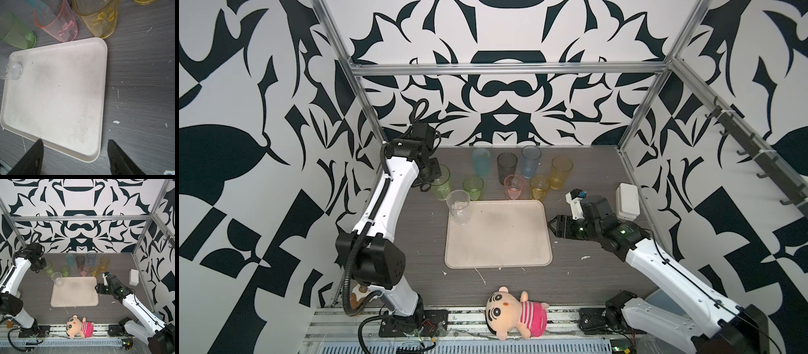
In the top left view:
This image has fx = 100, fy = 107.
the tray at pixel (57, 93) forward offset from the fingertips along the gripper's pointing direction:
18.1 centimeters.
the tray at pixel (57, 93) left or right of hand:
Left.
